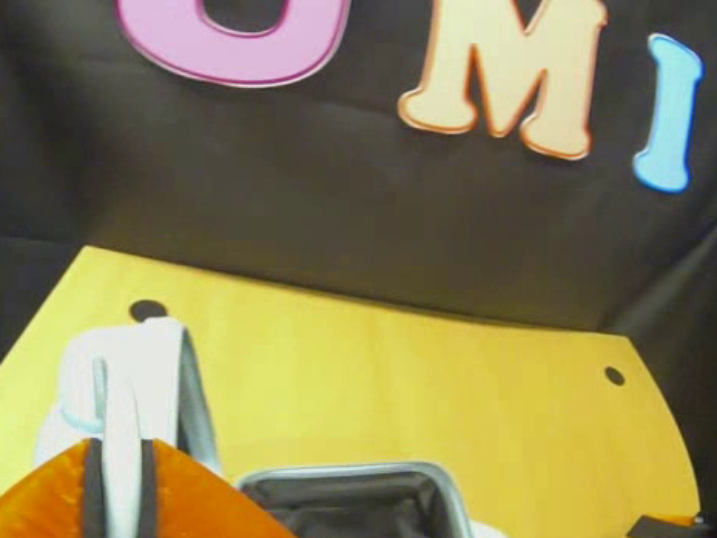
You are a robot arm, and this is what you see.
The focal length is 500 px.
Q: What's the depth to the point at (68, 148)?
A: About 56.8 cm
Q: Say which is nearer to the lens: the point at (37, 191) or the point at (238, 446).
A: The point at (238, 446)
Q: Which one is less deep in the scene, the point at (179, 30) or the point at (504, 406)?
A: The point at (179, 30)
